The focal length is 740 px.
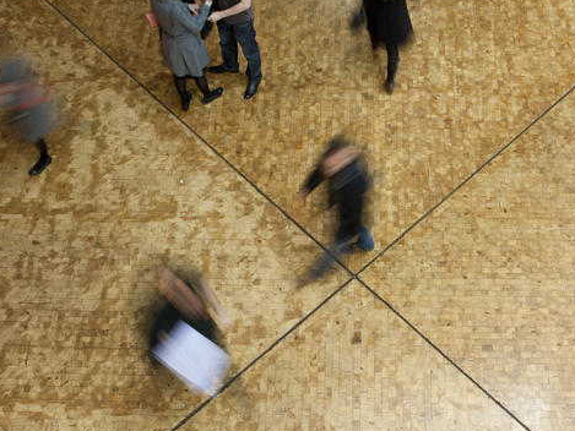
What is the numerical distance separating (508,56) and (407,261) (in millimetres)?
2380

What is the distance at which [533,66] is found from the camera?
6.62 meters

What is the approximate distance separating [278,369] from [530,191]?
249cm

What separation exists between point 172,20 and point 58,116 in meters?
1.69

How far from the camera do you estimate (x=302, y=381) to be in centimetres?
521

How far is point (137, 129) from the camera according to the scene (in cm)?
655

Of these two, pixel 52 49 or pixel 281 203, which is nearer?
pixel 281 203

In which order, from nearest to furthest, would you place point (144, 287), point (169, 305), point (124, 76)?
point (169, 305), point (144, 287), point (124, 76)

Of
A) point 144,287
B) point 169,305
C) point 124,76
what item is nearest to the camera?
point 169,305

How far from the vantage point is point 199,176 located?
245 inches

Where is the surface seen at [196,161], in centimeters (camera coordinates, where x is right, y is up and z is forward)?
(-75, 46, 632)

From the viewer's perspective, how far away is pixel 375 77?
6.67 metres

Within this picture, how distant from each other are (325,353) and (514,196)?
2031mm

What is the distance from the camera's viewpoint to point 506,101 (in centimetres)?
643

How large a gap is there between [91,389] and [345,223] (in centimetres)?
214

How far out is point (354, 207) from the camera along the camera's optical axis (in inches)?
203

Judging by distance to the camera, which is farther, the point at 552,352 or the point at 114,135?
the point at 114,135

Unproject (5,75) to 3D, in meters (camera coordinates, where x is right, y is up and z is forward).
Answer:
(-2.06, 1.03, 5.69)

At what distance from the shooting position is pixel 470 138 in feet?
20.5

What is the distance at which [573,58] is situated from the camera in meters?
6.64

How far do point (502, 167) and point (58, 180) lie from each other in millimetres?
3683

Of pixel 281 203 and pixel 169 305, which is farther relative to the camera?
pixel 281 203

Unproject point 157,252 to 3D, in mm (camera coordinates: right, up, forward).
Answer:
(-1003, -293, 5859)
